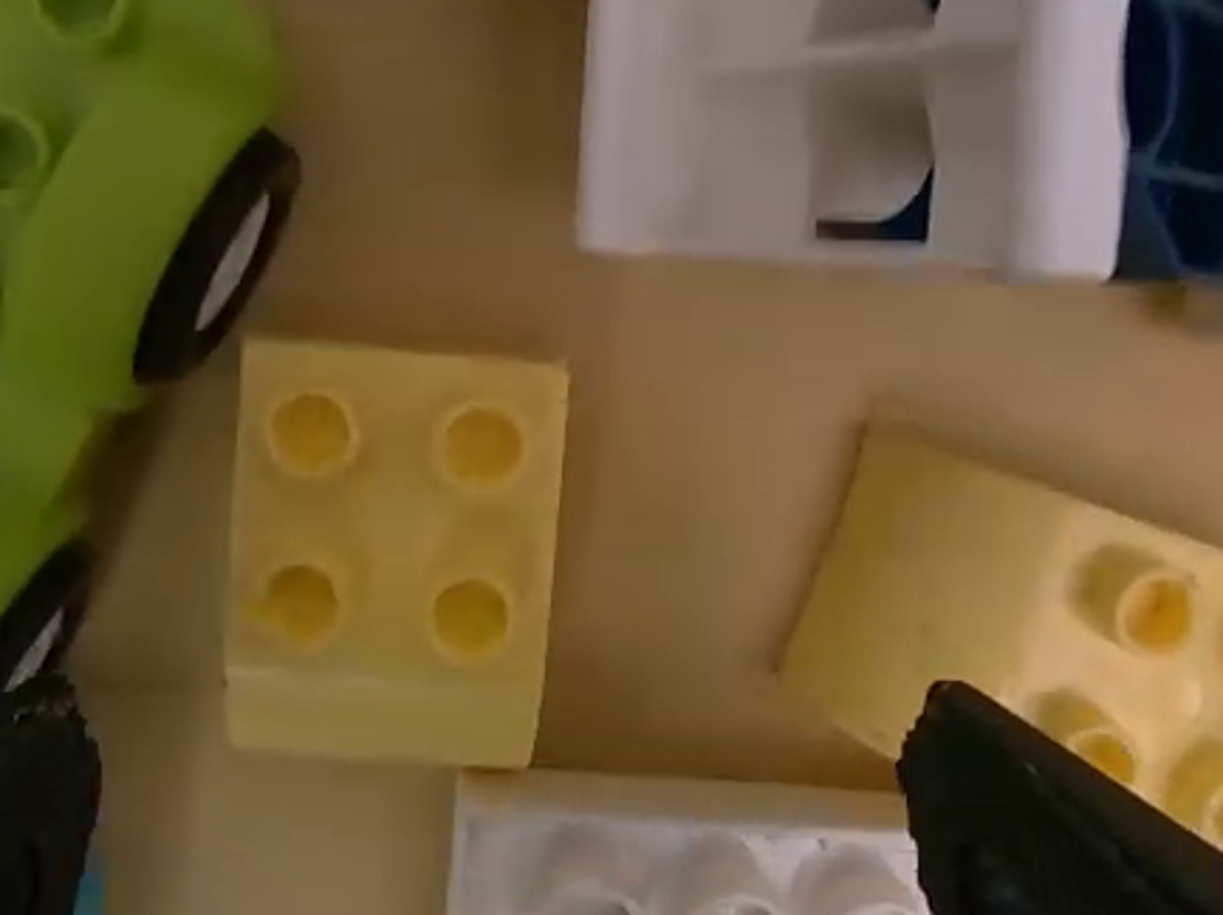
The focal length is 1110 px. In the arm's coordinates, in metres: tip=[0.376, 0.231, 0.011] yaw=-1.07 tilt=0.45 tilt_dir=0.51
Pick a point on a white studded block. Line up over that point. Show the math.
White studded block: pixel (693, 913)
Spot straight below the gripper: (496, 687)
Offset right in the image ≈ 0.021 m
Offset up in the image ≈ -0.028 m
Image right, in the arm's axes = (cos(yaw), sin(yaw)) = (cos(-1.07), sin(-1.07)) = (0.480, -0.877)
Image up, in the arm's axes = (-sin(yaw), cos(yaw)) = (0.877, 0.480)
Move = offset right · image right + offset up · image up = 0.021 · (0.480, -0.877) + (-0.028) · (0.877, 0.480) = (-0.014, -0.032) m
New position = tip + move = (0.376, 0.231) + (-0.014, -0.032) = (0.362, 0.199) m
Distance to move = √((-0.014)² + (-0.032)²) = 0.035 m
Lined up before moving (within 0.02 m)? 0.035 ≥ 0.02, so no
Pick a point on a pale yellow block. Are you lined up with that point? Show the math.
Pale yellow block: pixel (396, 554)
Spot straight below the gripper: (496, 687)
Offset right in the image ≈ -0.010 m
Offset up in the image ≈ 0.013 m
Image right, in the arm's axes = (cos(yaw), sin(yaw)) = (cos(-1.07), sin(-1.07)) = (0.480, -0.877)
Image up, in the arm's axes = (-sin(yaw), cos(yaw)) = (0.877, 0.480)
Move = offset right · image right + offset up · image up = -0.010 · (0.480, -0.877) + 0.013 · (0.877, 0.480) = (0.007, 0.015) m
New position = tip + move = (0.376, 0.231) + (0.007, 0.015) = (0.383, 0.246) m
Distance to move = √(0.007² + 0.015²) = 0.017 m
Lined up (within 0.02 m)? 0.017 < 0.02, so yes
